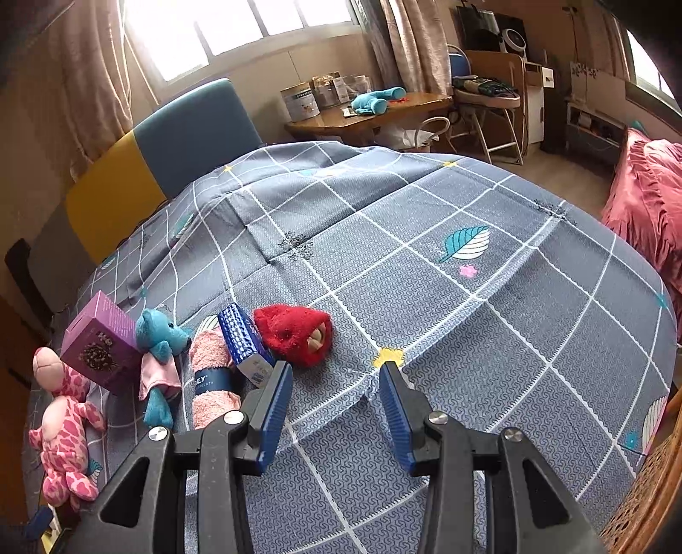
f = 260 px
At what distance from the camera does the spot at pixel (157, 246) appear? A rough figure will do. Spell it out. four hundred ninety-three millimetres
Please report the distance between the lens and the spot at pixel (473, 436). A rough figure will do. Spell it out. seventy millimetres
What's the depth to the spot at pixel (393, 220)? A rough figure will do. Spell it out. three hundred thirty-one millimetres
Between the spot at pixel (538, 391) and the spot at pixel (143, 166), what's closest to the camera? the spot at pixel (538, 391)
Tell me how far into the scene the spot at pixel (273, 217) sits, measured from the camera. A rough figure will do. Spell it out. three hundred ninety-five millimetres
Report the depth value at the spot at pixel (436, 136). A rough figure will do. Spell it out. seven hundred ninety-seven millimetres
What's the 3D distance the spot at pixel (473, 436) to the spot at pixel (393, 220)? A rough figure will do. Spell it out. three hundred two millimetres
